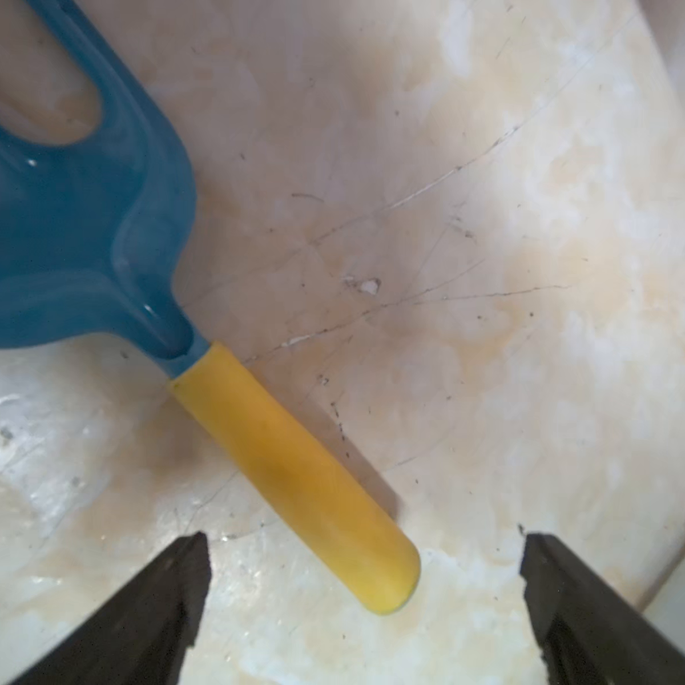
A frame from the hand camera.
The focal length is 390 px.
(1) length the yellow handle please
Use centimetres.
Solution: 9.7 cm
